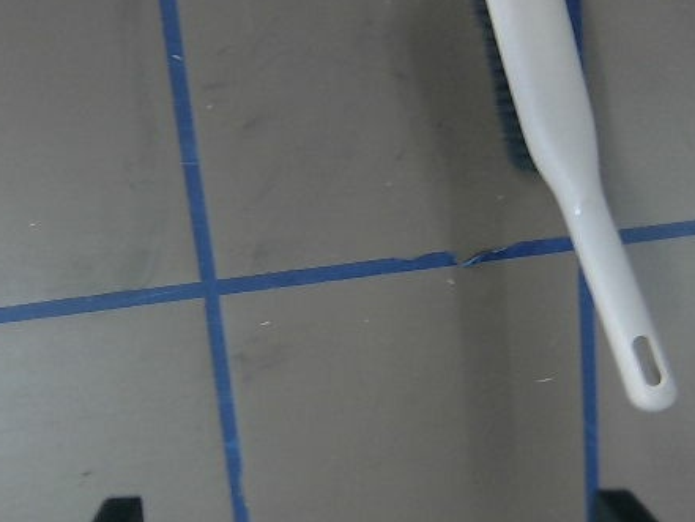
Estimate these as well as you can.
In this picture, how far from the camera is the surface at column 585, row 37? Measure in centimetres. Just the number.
44.5
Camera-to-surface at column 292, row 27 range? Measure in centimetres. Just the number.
42.0
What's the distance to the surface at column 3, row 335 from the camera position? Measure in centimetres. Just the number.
43.5
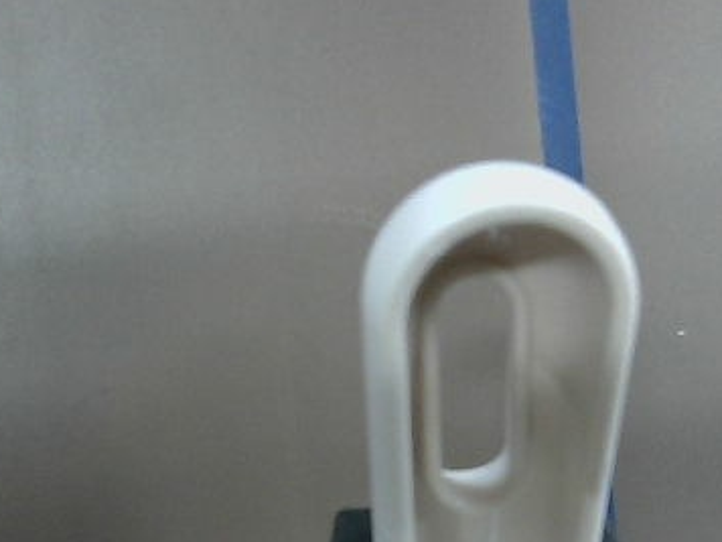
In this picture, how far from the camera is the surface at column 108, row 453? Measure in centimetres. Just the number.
22.0
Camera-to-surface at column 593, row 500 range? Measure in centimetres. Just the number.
13.3
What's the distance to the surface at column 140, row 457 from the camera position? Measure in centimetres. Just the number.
22.1
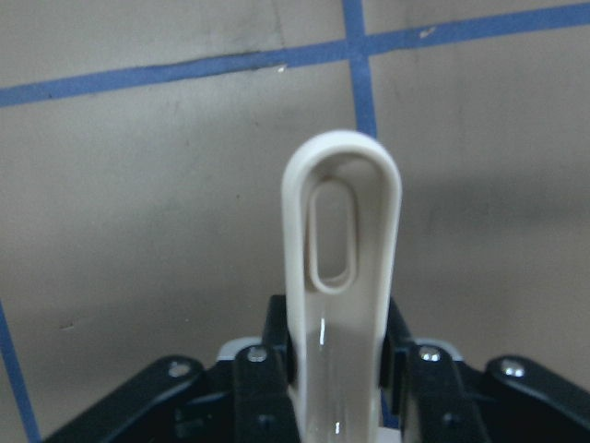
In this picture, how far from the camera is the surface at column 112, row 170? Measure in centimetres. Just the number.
23.9
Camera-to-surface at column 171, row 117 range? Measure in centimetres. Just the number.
23.2
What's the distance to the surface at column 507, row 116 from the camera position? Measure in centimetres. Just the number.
21.9
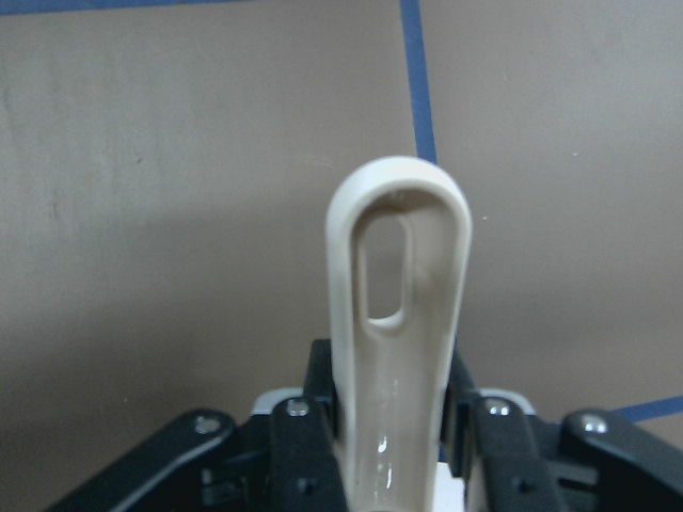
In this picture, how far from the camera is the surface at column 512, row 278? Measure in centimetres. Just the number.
25.5
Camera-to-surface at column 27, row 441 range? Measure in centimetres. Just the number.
22.0
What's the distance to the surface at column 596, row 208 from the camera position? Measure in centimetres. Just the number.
26.3
